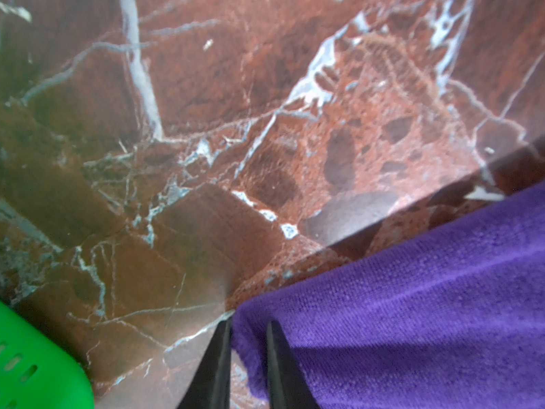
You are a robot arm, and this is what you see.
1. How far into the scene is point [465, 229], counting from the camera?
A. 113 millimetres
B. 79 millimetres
B.
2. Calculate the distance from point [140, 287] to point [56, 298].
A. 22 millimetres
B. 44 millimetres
B.
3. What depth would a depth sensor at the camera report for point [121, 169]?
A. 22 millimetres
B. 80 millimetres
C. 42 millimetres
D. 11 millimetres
B.
